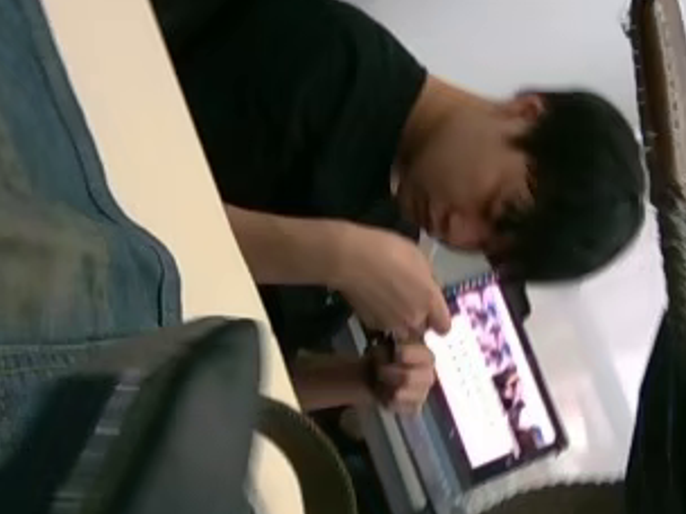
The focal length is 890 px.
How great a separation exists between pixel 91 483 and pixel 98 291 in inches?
9.74

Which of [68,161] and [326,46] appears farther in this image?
[326,46]

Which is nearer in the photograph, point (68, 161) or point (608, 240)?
point (68, 161)

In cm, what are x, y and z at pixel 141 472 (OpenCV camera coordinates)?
(-1.5, 1.6, 6.7)

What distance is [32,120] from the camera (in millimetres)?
310

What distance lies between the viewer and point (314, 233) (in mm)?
853

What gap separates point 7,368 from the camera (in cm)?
23.2

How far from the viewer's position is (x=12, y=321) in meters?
0.244

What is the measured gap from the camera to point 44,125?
31.8cm

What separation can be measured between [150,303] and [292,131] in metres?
0.604

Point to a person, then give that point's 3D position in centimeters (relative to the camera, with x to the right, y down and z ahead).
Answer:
(350, 120), at (1.0, -13.9, 94.8)

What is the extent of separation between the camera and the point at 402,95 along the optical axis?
97.7cm

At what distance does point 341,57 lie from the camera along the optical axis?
3.084ft

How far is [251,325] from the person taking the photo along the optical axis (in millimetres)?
102

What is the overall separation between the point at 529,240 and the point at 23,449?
0.907 m

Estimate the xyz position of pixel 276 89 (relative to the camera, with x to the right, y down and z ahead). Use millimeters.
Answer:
(-64, -166, 932)

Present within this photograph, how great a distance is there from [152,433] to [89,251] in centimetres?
24.6
